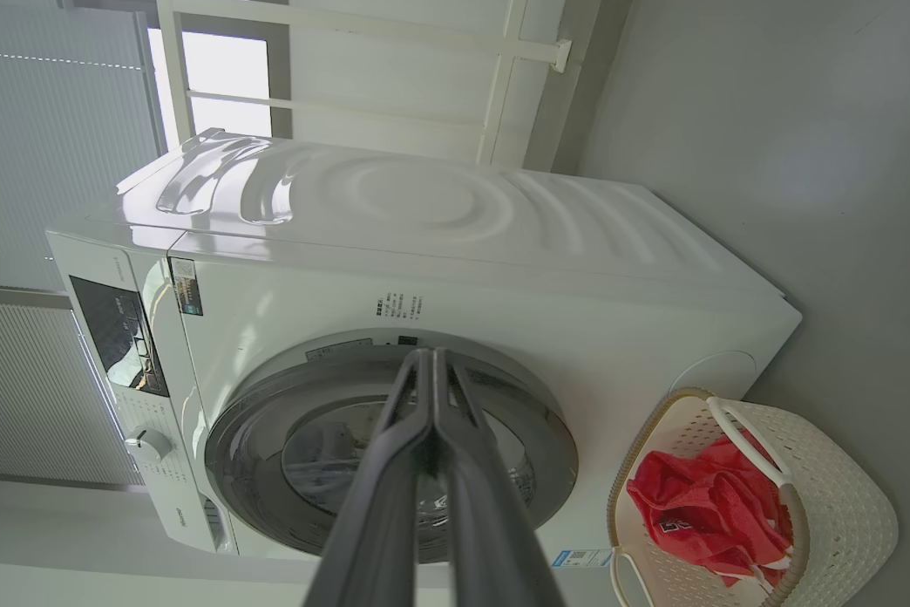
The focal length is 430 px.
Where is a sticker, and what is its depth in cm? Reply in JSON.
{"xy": [180, 265], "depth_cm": 44.1}
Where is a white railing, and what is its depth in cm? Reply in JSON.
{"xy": [177, 2], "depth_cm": 105.4}
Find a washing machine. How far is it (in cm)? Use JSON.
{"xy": [277, 261], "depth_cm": 44.9}
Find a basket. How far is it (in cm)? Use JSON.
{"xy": [839, 508], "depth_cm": 36.0}
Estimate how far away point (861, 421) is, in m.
0.435
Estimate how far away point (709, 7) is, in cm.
71.6
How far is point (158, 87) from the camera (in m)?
1.412
